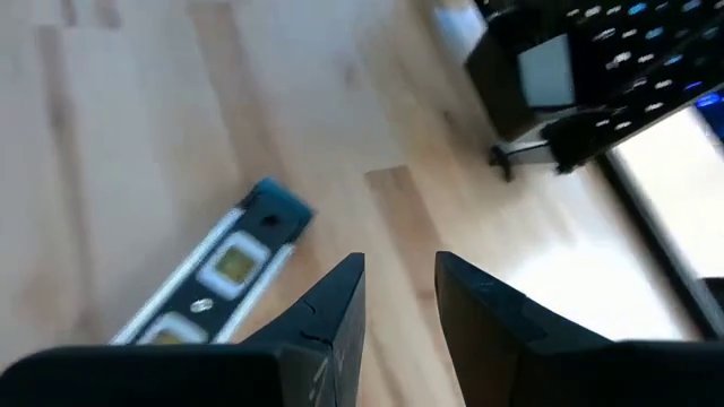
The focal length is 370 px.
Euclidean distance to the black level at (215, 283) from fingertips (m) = 0.117
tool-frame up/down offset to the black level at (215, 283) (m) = down by 0.046
